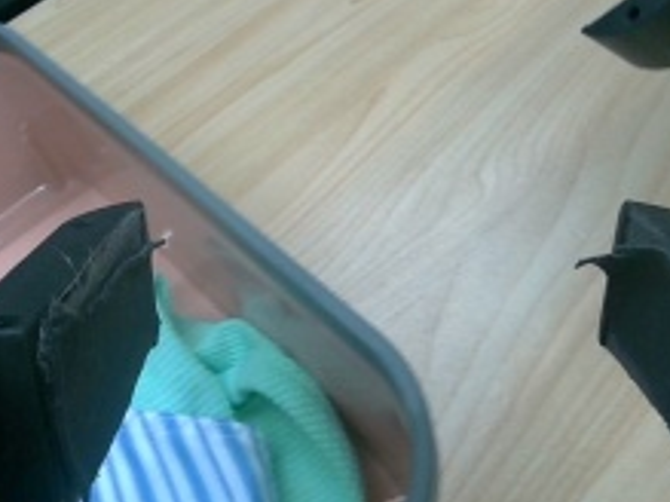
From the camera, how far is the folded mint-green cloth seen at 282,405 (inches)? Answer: 8.3 in
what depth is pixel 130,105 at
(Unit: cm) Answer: 35.9 cm
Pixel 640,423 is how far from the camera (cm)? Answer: 21.5 cm
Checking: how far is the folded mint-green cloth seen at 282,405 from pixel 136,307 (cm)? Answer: 11.9 cm
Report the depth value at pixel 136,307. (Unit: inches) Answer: 3.9 in
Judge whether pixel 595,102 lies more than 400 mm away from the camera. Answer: no
